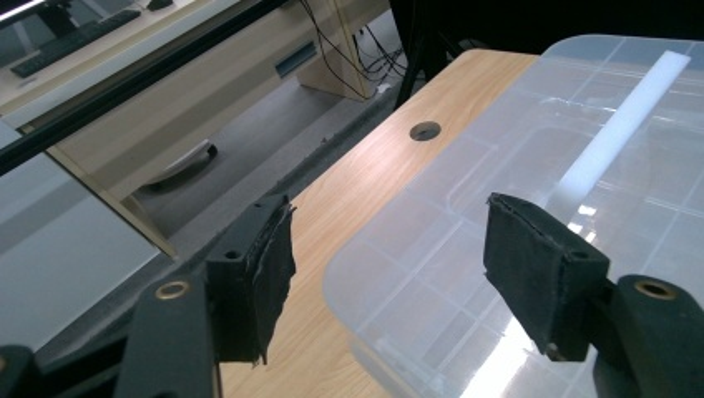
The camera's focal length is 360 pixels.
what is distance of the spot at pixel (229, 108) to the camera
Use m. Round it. ~1.43 metres
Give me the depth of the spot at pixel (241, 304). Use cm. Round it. ~7 centimetres
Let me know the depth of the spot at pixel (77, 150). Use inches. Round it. ~45 inches
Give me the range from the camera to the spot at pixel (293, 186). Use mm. ~1573 millimetres
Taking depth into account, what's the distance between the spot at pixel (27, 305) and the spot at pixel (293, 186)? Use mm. ~991 millimetres
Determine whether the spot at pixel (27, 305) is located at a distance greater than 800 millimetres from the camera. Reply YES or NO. YES
